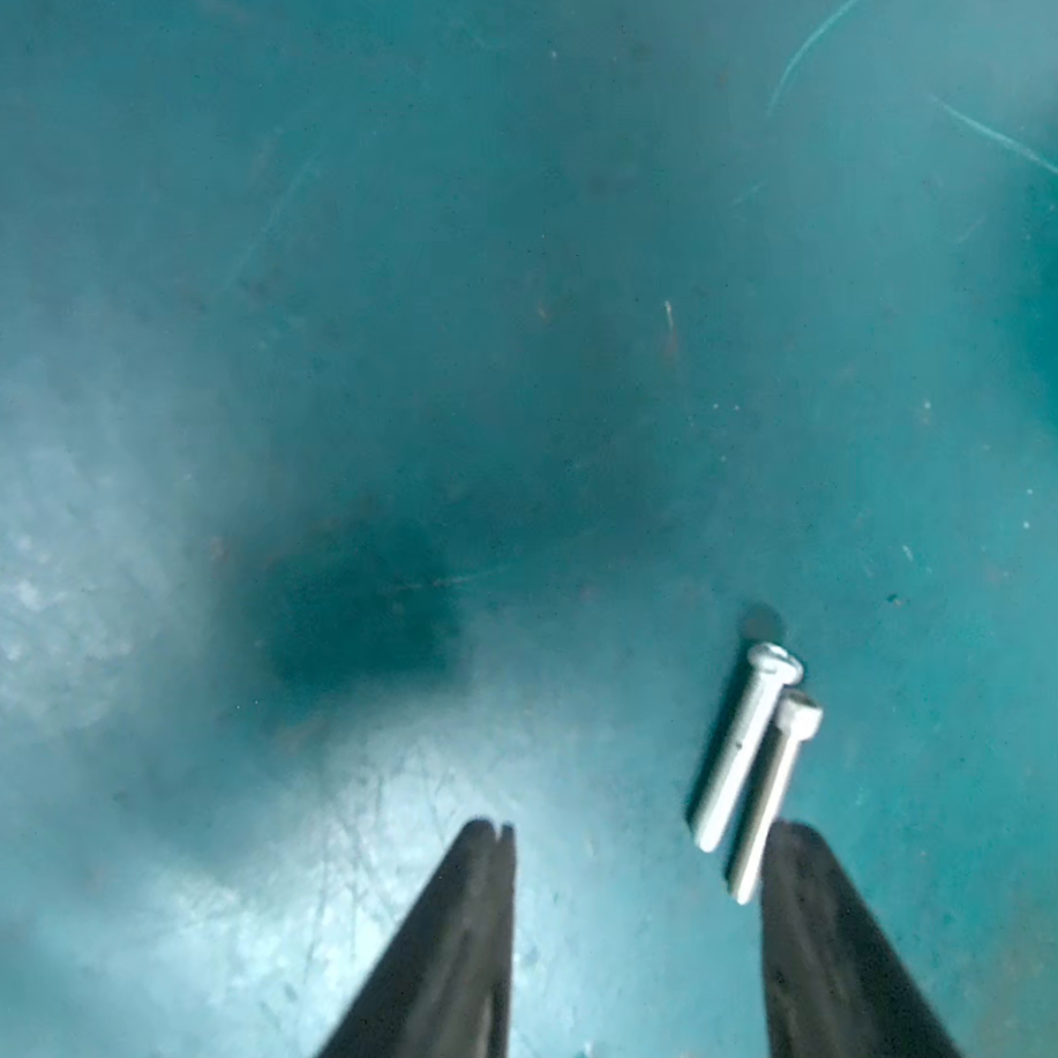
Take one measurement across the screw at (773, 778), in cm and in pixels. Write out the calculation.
Actual size ~ 3.4 cm
Edge pixels: (731, 887), (806, 695)
Apparent size = sqrt((806 - 731)**2 + (887 - 695)**2) = 206 px
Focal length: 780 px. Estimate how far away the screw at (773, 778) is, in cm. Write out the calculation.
Depth = focal length * actual size / apparent size = 780 * 3.4 / 206 = 12.9 cm
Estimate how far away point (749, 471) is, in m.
0.126
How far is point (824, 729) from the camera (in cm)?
13.8
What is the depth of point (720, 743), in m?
0.130
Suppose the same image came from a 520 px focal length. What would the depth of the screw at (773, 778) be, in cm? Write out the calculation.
Depth = focal length * actual size / apparent size = 520 * 3.4 / 206 = 8.6 cm
